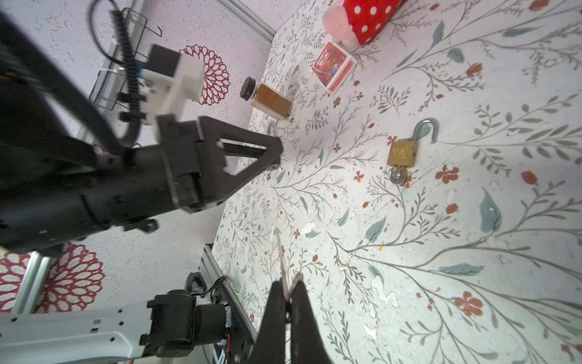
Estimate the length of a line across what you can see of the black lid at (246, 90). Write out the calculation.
Physical size ≈ 4.1 cm
Edge pixels: (243, 98), (251, 78)
Size in pixels = √((251 − 243)² + (98 − 78)²) = 22 px
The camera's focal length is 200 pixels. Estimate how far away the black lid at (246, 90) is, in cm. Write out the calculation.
Depth = focal length × physical size / size in pixels = 200 × 4.1 / 22 = 37.3 cm
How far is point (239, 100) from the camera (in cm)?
72.5
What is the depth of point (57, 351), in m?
0.26
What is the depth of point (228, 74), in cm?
69.7
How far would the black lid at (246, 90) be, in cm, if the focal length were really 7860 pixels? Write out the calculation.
Depth = focal length × physical size / size in pixels = 7860 × 4.1 / 22 = 1464.8 cm
